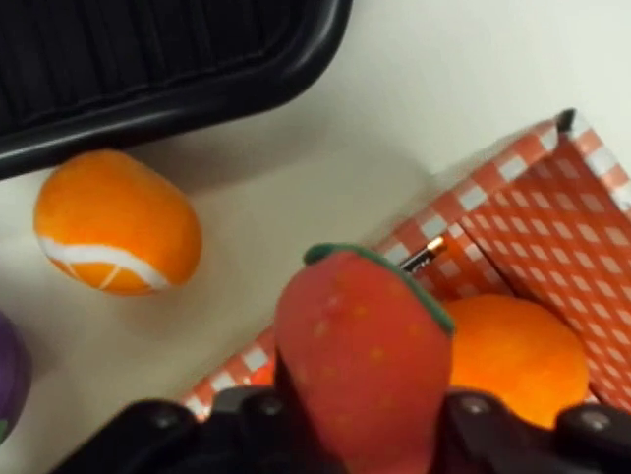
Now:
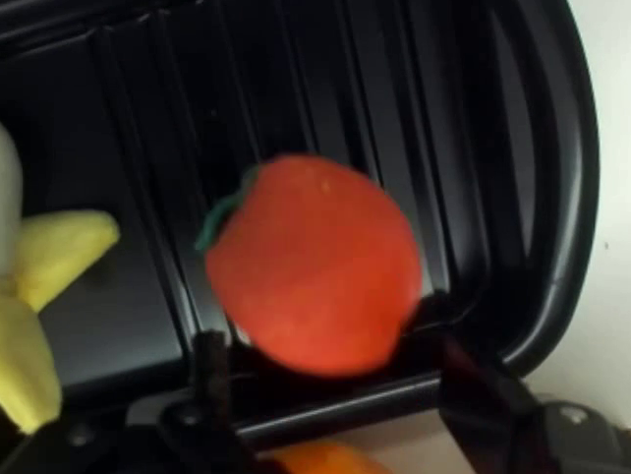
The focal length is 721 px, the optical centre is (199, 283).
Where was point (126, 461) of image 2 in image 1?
on the gripper
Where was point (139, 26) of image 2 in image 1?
out of view
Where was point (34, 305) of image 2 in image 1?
out of view
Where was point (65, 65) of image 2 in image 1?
out of view
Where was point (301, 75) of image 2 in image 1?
out of view
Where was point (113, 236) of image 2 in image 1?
out of view
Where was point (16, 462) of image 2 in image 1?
on the gripper
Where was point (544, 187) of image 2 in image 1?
out of view
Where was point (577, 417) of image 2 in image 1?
on the gripper
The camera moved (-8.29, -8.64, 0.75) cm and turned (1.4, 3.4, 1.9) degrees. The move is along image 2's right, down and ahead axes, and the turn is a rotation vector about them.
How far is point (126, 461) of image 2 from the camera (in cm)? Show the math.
Match in image 1: it moves with the camera, so can't triangulate
Depth ~ 11.8 cm
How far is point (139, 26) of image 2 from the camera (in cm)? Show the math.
Match in image 1: out of view, so can't triangulate
Depth ~ 21.6 cm
